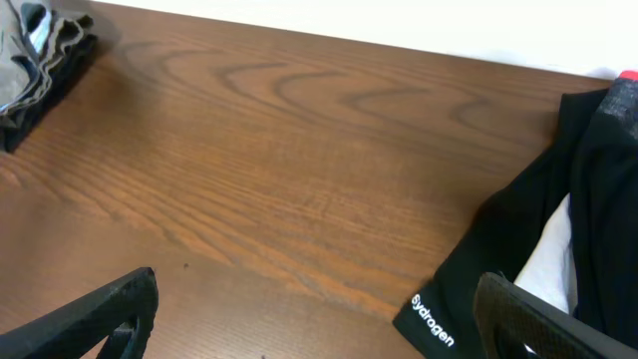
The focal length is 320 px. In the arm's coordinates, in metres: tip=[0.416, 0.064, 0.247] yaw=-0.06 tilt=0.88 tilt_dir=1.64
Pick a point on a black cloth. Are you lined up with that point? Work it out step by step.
Black cloth: at (435, 323)
Spot straight below the gripper: (355, 322)
Error right in the image ≈ 0.074 m
Error up in the image ≈ -0.002 m
Image right, in the arm's axes = (cos(yaw), sin(yaw)) = (cos(-0.06), sin(-0.06)) = (0.998, -0.060)
Image up, in the arm's axes = (-sin(yaw), cos(yaw)) = (0.060, 0.998)
Move = error right * image right + error up * image up = 0.074 * (0.998, -0.060) + (-0.002) * (0.060, 0.998) = (0.074, -0.006) m
New position = tip + move = (0.416, 0.064) + (0.074, -0.006) = (0.490, 0.058) m
Length of the move = sqrt(0.074^2 + (-0.006)^2) = 0.074 m
Lined up (within 0.02 m)? 0.074 >= 0.02, so no
